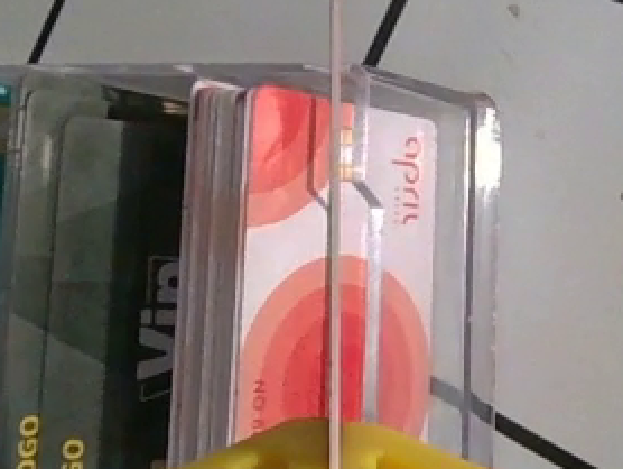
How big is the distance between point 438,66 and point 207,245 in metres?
0.080

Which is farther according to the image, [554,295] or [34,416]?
[554,295]

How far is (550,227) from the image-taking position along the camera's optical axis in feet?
0.662

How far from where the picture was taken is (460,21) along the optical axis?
0.212 metres

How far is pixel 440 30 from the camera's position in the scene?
0.214 metres

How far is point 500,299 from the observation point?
0.205 meters

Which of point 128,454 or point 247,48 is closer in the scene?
point 128,454

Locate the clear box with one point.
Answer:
[478, 279]

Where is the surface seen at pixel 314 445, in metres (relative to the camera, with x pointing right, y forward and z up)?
(0.000, 0.085, -0.020)

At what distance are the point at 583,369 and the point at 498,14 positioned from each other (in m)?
0.084

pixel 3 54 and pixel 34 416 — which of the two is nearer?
pixel 34 416

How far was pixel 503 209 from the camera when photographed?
206 mm

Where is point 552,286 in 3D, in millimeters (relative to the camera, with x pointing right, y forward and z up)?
(54, 201, -11)

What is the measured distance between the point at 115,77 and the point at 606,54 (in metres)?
0.110

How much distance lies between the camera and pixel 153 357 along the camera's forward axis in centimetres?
18.7

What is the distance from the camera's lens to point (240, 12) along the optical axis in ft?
0.772

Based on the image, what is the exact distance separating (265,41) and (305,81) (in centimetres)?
6.1

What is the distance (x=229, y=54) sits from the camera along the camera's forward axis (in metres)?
0.236
